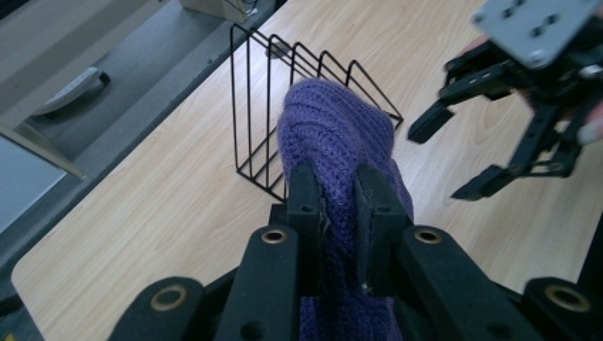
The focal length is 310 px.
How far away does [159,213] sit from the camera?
0.442 meters

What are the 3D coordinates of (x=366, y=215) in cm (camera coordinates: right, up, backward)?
(1.7, -1.2, -8.3)

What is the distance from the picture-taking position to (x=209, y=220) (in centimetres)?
41.8

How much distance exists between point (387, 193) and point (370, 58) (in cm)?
47.3

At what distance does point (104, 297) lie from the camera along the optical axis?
0.395m

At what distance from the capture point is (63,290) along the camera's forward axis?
414mm

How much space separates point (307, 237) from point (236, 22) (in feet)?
6.196

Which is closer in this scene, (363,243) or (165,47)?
(363,243)

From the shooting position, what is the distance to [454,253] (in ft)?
0.210

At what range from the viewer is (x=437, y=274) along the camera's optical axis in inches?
2.30

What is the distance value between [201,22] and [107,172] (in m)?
1.026

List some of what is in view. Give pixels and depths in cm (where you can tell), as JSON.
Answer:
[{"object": "black wire rack", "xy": [259, 100]}, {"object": "knit", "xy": [334, 135], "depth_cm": 11.0}]

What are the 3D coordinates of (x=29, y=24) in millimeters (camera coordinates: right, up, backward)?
(-938, 502, -1056)

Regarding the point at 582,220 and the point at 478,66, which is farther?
the point at 582,220

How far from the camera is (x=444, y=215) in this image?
354 mm

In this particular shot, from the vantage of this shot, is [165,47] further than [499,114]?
Yes

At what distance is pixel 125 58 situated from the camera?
1.805 meters

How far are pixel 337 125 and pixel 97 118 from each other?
71.93 inches
